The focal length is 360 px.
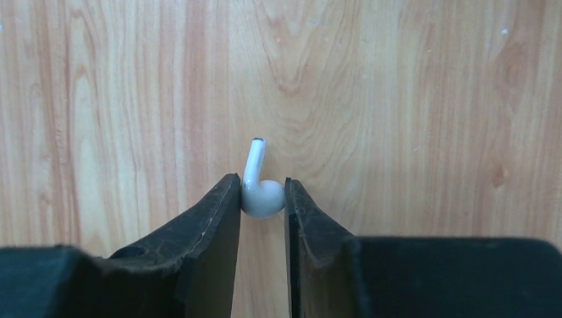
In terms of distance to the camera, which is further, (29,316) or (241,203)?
(241,203)

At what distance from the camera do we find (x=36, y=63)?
0.155 metres

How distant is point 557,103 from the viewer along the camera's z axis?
158 mm

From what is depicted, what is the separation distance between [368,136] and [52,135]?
0.141 metres

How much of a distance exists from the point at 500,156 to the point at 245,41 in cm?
12.4

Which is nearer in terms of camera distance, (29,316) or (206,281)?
(29,316)

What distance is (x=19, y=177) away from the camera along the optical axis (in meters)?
0.164

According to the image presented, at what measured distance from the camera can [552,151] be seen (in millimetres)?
162

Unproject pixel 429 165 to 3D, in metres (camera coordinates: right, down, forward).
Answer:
(0.066, 0.003, 0.163)

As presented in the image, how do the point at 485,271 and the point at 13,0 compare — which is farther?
the point at 13,0

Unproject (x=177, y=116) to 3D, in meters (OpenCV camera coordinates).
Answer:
(-0.046, -0.019, 0.159)

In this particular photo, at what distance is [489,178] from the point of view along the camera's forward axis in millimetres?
164

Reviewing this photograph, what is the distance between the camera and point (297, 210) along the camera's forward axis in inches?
4.12

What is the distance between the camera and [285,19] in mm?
152

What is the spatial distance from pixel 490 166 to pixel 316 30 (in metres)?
0.098

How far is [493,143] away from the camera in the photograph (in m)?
0.161

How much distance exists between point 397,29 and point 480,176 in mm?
76

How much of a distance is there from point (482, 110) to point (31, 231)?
0.698 feet

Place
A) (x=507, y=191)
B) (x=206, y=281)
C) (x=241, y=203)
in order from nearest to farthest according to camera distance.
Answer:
(x=206, y=281), (x=241, y=203), (x=507, y=191)

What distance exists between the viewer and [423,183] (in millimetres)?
165

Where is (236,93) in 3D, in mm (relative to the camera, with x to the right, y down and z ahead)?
(-19, -29, 157)

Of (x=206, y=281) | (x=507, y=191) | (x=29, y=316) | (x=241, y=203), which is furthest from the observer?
(x=507, y=191)

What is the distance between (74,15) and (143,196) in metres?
0.084
